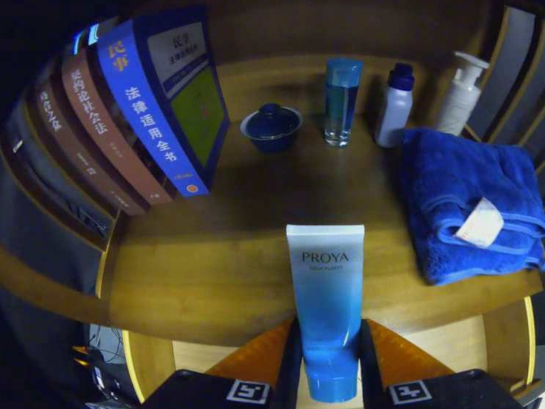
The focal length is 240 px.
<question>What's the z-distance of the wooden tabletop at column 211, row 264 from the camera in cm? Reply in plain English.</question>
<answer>Depth: 22.9 cm.</answer>
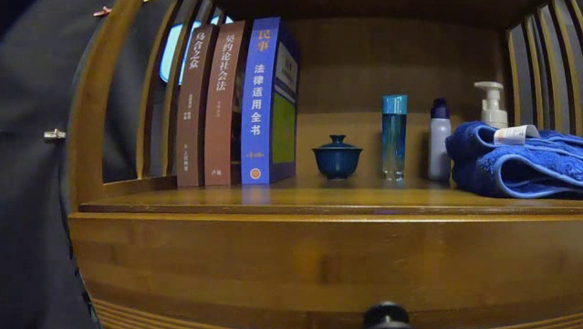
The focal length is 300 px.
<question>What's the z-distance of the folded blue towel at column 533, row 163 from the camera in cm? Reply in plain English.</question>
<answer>Depth: 17.8 cm.</answer>
